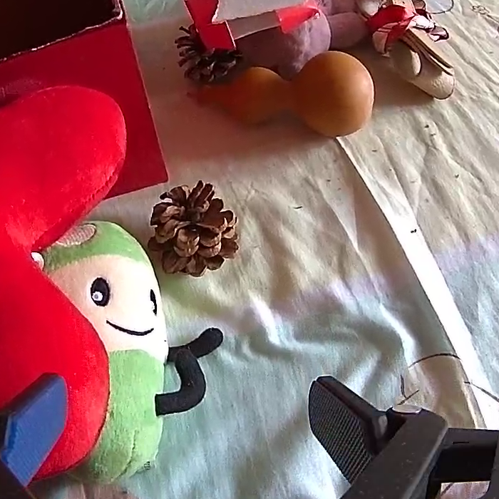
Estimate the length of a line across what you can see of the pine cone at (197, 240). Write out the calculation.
Physical span ~ 4.9 cm
Edges: (166, 192), (216, 268)
Apparent span = sqrt((216 - 166)**2 + (268 - 192)**2) = 91 px
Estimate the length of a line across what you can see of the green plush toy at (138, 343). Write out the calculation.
Physical span ~ 10.6 cm
Edges: (120, 227), (156, 450)
Apparent span = sqrt((156 - 120)**2 + (450 - 227)**2) = 226 px
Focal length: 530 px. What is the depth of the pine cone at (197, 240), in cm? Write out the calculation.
Distance from the camera = focal length * physical span / apparent span = 530 * 4.9 / 91 = 28.5 cm
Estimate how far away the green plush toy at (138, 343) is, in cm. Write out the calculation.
Distance from the camera = focal length * physical span / apparent span = 530 * 10.6 / 226 = 24.9 cm
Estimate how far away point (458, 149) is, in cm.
32.0
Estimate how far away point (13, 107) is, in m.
0.230
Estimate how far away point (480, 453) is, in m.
0.076
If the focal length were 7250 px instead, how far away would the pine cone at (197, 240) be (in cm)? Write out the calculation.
Distance from the camera = focal length * physical span / apparent span = 7250 * 4.9 / 91 = 390.4 cm
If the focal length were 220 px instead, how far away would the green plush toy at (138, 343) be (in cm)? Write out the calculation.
Distance from the camera = focal length * physical span / apparent span = 220 * 10.6 / 226 = 10.3 cm
